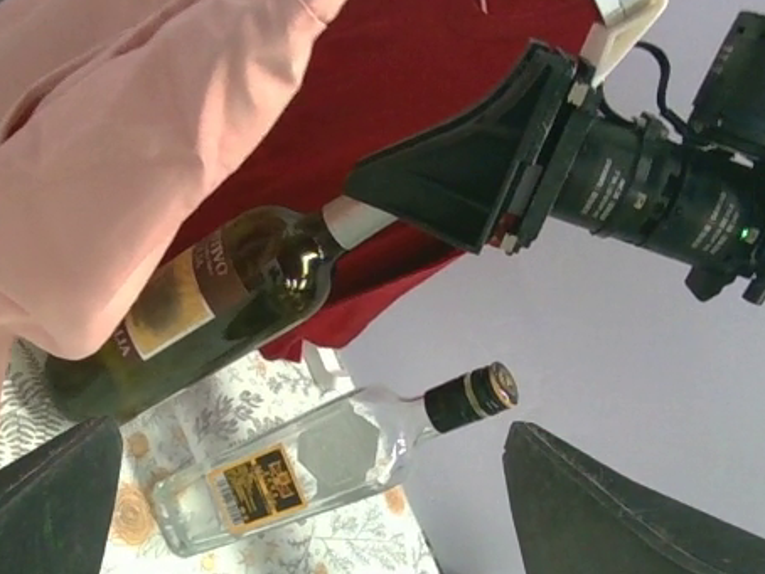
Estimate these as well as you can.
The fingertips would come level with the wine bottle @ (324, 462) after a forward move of 15.9 centimetres.
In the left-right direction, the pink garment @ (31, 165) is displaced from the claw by 10.6 centimetres left.
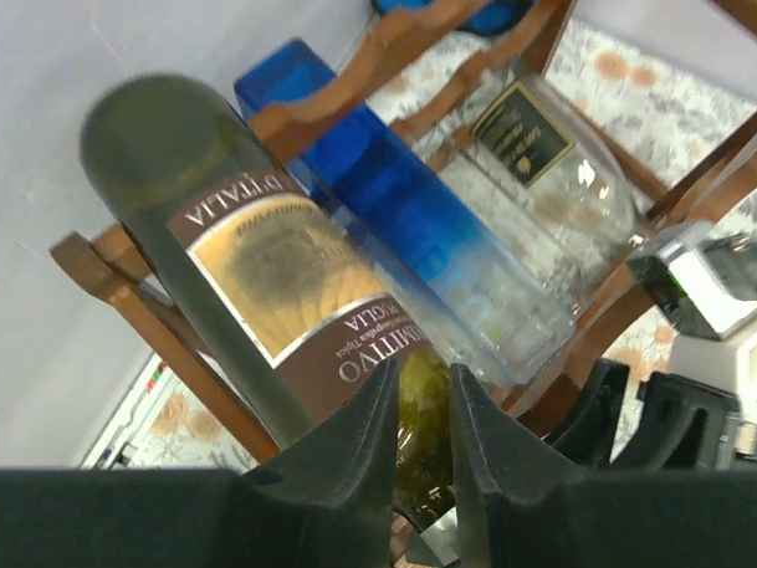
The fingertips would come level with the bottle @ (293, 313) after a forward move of 4.0 centimetres.
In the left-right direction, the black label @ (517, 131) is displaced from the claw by 7.9 centimetres right.
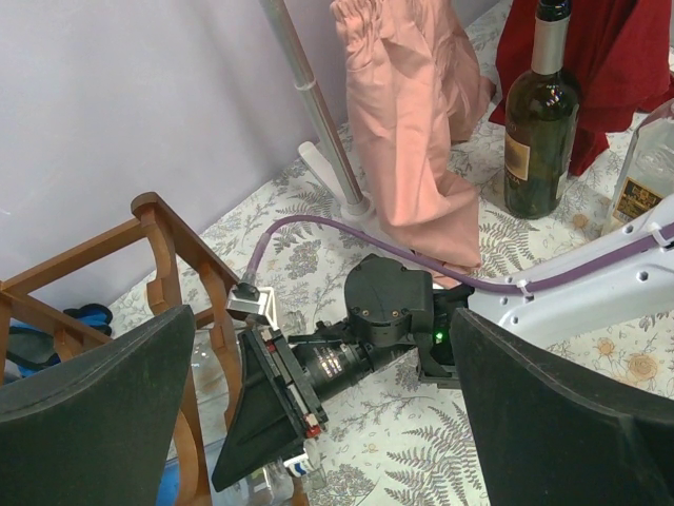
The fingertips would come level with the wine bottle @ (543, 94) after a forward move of 34.5 centimetres.
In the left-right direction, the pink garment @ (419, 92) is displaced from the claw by 8.4 centimetres right.
